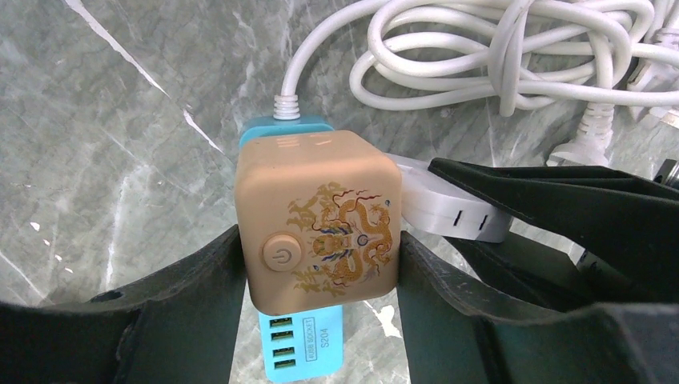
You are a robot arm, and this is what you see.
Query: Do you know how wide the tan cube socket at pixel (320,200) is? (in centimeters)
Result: 5.4 cm
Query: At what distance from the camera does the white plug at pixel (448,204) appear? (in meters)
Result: 0.131 m
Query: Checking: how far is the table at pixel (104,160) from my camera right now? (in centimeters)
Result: 18.0 cm
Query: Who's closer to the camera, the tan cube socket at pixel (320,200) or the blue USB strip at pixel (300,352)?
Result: the tan cube socket
